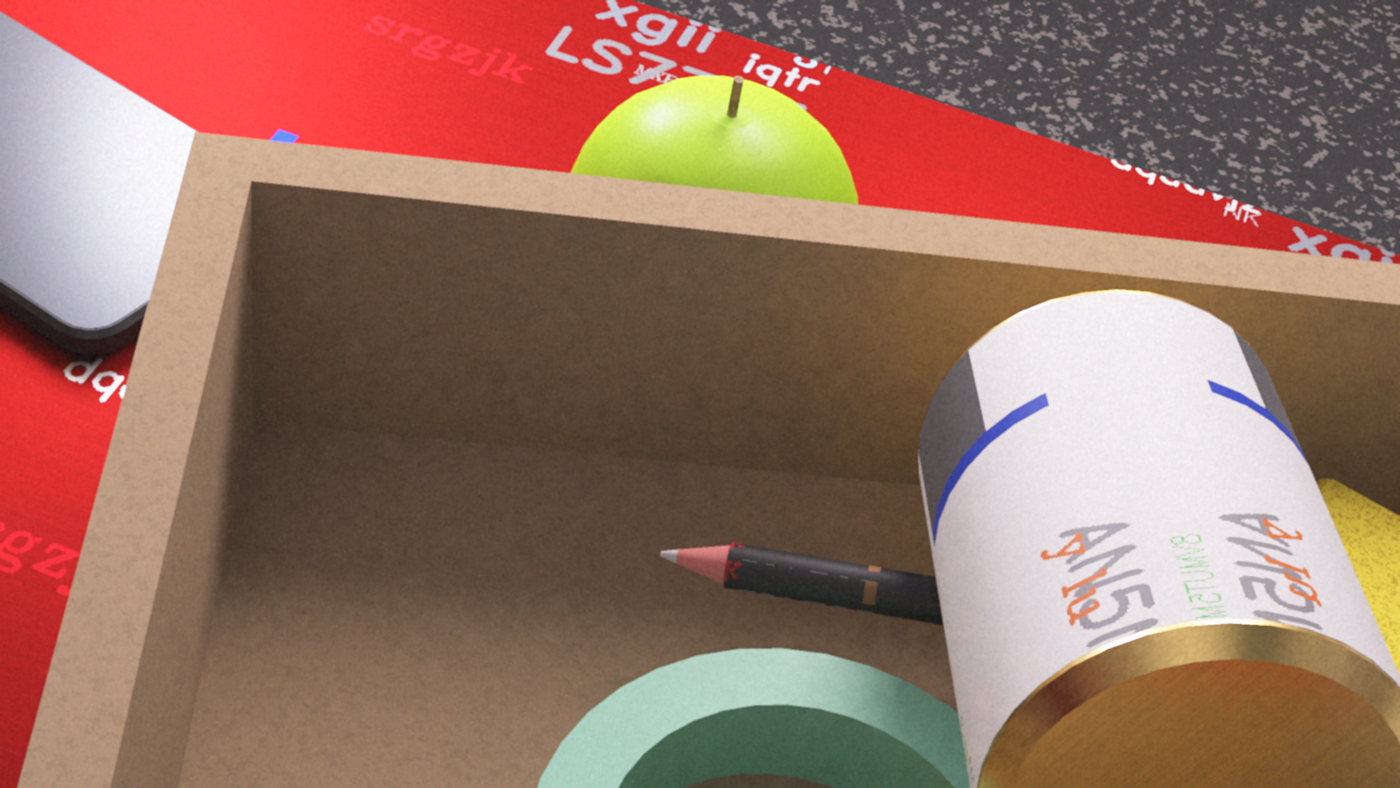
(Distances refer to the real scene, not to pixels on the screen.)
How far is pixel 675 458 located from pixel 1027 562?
150 mm

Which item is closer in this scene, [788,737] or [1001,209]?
[788,737]

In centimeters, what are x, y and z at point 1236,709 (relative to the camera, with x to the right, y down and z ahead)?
(8.5, 5.0, 33.2)

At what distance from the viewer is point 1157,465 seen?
0.363 m

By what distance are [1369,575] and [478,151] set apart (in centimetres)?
25.9

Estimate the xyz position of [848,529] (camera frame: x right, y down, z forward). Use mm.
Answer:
(35, 32, 488)

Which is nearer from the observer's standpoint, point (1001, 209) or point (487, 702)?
point (487, 702)

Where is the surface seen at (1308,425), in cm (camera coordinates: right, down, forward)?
(14.1, 0.7, 48.7)

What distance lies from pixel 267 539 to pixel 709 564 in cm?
10.0

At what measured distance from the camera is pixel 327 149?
44.5 centimetres

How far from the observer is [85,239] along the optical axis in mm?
512

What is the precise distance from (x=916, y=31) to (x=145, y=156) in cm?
144.1

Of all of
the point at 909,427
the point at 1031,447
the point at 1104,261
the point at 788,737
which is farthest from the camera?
the point at 909,427

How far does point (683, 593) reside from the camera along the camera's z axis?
0.467 metres

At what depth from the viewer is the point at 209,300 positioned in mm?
408

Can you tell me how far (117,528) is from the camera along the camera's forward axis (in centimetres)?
36.5

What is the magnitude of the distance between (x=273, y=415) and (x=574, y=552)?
0.078 m

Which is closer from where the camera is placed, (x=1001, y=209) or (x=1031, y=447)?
(x=1031, y=447)

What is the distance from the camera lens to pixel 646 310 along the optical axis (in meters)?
0.461

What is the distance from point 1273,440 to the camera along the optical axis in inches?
15.02

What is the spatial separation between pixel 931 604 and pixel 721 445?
0.080 meters

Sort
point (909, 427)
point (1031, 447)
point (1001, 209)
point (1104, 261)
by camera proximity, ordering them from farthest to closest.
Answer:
point (1001, 209)
point (909, 427)
point (1104, 261)
point (1031, 447)

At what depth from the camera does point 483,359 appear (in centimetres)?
47.1
